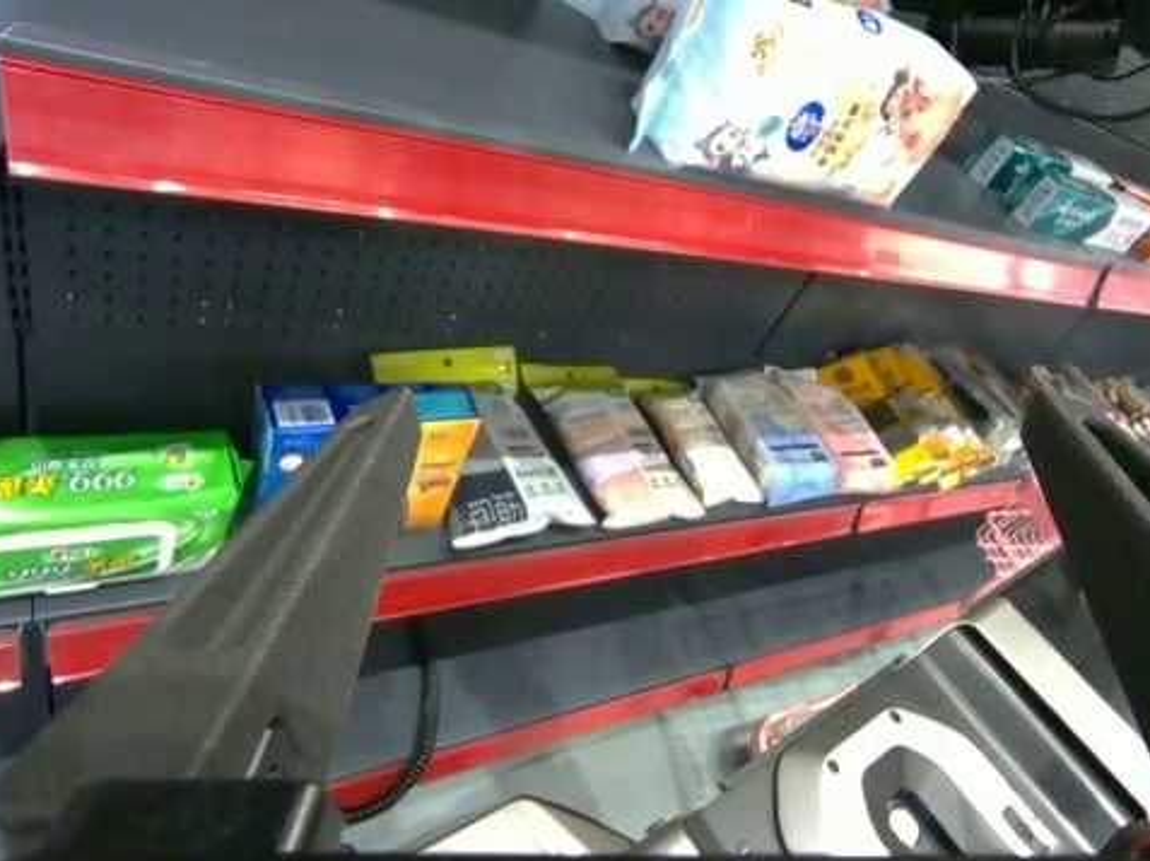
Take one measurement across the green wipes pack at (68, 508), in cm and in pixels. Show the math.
Real size ≈ 10.9 cm
Endpoints: (65, 438), (72, 587)
Apparent size = sqrt((72 - 65)^2 + (587 - 438)^2) = 149 px
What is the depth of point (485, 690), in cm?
110.0
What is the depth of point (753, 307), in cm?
105.0
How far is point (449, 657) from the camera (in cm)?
109.9
